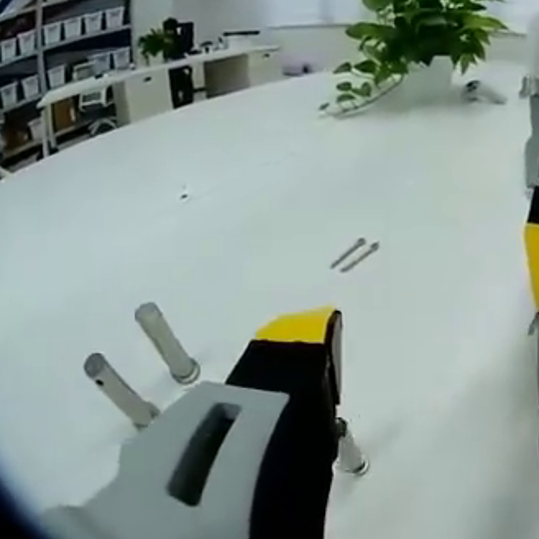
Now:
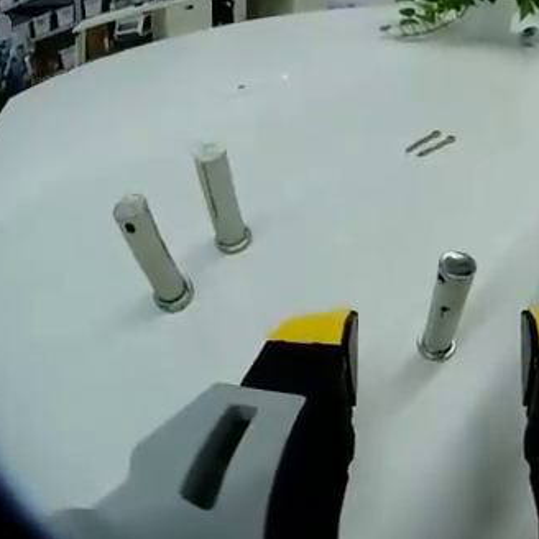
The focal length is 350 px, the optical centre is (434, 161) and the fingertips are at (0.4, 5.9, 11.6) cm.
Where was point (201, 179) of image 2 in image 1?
[143, 328]
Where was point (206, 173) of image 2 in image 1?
[146, 328]
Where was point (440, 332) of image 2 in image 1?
[350, 453]
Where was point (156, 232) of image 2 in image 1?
[119, 380]
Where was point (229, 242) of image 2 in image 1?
[181, 375]
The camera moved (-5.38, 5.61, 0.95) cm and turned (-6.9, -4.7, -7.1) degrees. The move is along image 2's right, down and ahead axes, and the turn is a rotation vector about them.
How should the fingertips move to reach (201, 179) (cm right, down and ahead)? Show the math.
Match in image 1: (143, 328)
Lens distortion: too large to triangulate
Estimated depth ≈ 15.8 cm
Right of the camera ≈ -12.6 cm
Down from the camera ≈ 1.0 cm
Offset = (right, down, depth) − fingertips = (-12.6, 1.0, 15.8) − (0.4, 5.9, 11.6) = (-13.0, -4.9, 4.2) cm
Between the fingers? no
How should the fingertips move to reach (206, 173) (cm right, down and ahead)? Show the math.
Match in image 1: (146, 328)
Lens distortion: too large to triangulate
Estimated depth ≈ 15.5 cm
Right of the camera ≈ -12.0 cm
Down from the camera ≈ 0.6 cm
Offset = (right, down, depth) − fingertips = (-12.0, 0.6, 15.5) − (0.4, 5.9, 11.6) = (-12.4, -5.3, 3.9) cm
Between the fingers? no
